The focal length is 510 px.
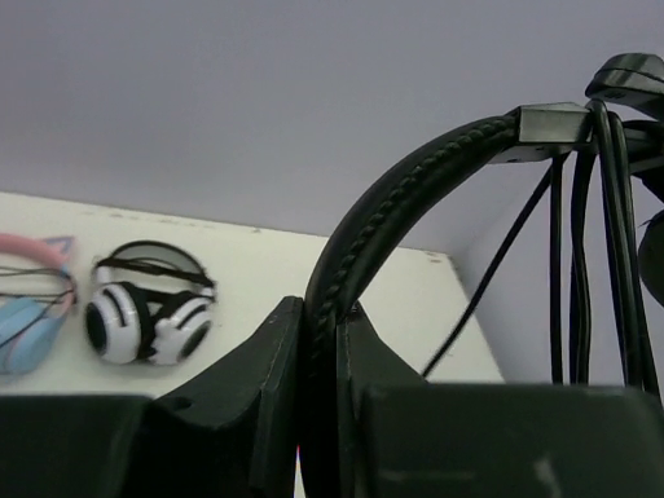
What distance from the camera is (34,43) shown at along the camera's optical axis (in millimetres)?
580

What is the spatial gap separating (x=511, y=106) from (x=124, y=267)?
646 millimetres

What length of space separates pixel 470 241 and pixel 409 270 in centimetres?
17.9

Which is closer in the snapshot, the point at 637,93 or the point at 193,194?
the point at 637,93

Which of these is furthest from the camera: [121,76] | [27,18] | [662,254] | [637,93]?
[121,76]

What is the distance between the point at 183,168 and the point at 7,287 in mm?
284

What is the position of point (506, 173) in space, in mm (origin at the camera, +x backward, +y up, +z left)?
(-955, 143, -333)

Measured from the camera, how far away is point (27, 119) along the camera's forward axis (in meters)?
0.65

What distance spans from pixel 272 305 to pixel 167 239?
0.640ft

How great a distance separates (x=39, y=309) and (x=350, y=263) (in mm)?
560

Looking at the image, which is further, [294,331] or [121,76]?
[121,76]

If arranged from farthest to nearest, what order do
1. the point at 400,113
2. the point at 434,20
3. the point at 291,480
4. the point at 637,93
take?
the point at 400,113 > the point at 434,20 > the point at 637,93 > the point at 291,480

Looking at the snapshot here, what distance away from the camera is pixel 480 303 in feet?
3.51

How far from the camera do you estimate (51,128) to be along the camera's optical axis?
66.8 cm

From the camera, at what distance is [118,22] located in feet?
1.92

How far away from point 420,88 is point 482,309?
51.4 cm

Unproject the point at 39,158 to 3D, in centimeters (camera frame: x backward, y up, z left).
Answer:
(-69.8, 12.5, 40.3)

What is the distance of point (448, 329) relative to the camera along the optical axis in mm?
963

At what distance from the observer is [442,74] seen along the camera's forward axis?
29.35 inches

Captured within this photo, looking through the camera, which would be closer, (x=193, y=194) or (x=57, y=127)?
(x=57, y=127)

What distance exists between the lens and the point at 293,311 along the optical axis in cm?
13.1

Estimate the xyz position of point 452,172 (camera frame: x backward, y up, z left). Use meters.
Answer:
(-0.125, 0.019, -0.030)

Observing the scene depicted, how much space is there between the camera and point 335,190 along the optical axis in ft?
2.91
